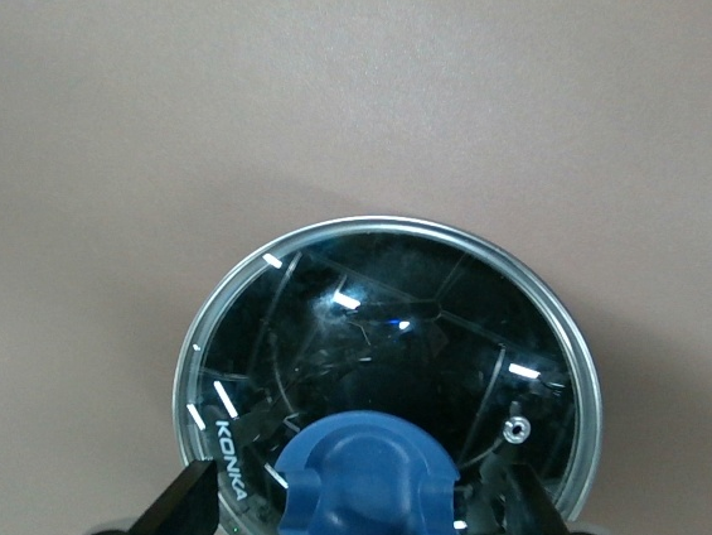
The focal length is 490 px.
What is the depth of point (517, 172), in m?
0.26
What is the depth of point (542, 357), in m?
0.19
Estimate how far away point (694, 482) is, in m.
0.28
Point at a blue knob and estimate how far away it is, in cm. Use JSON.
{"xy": [366, 490], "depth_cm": 16.5}
